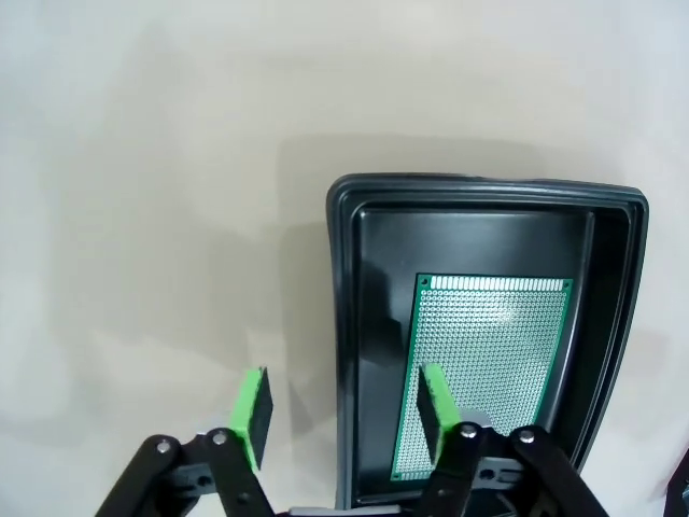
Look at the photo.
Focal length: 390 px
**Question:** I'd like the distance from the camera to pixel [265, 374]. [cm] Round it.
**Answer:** 13 cm

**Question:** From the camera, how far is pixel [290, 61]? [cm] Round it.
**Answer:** 14 cm

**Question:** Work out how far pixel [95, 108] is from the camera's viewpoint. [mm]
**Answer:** 135 mm

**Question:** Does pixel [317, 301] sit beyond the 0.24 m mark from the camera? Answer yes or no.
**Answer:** No

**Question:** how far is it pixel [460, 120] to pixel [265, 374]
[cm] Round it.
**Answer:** 13 cm

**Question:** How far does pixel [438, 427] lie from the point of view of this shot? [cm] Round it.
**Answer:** 11 cm

